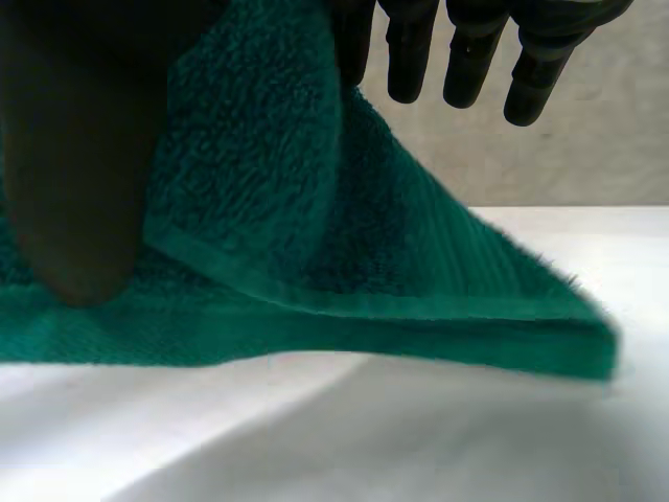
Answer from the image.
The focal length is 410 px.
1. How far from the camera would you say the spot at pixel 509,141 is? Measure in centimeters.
59.9 cm.
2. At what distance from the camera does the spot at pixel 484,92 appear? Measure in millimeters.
606 mm.
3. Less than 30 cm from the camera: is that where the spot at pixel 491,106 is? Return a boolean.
False
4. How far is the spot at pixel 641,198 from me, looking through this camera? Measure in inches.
19.8 in.
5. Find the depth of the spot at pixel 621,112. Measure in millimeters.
493 mm.
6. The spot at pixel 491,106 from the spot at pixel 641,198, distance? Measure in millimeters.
231 mm.
